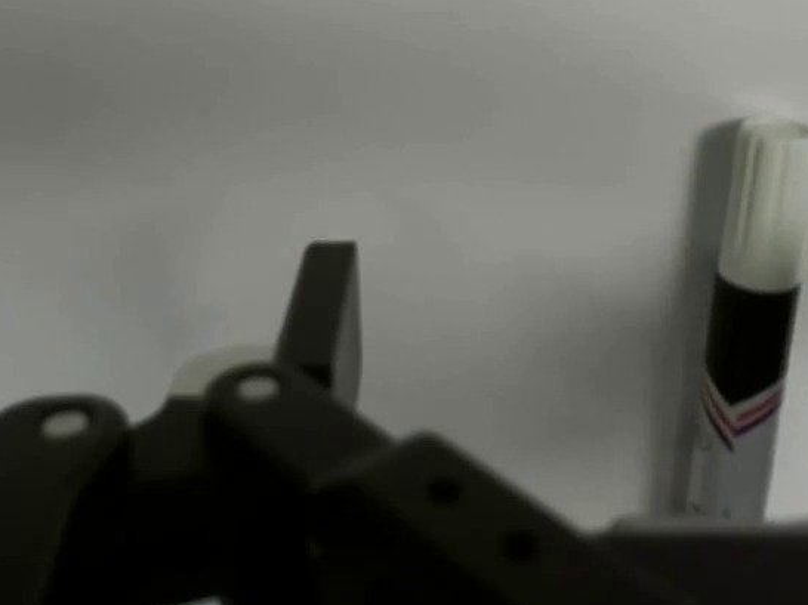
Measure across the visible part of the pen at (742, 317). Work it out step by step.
True span ≈ 1.5 cm
Endpoints: (710, 313), (792, 325)
Apparent span = √((792 − 710)² + (325 − 313)²) = 83 px
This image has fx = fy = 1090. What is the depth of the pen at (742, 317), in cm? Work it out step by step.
Distance from the camera = focal length × true span / apparent span = 1090 × 1.5 / 83 = 19.7 cm
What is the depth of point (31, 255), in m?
0.210
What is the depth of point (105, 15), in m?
0.192
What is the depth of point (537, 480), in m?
0.224
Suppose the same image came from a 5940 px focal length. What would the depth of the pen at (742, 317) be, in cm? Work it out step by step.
Distance from the camera = focal length × true span / apparent span = 5940 × 1.5 / 83 = 107.3 cm
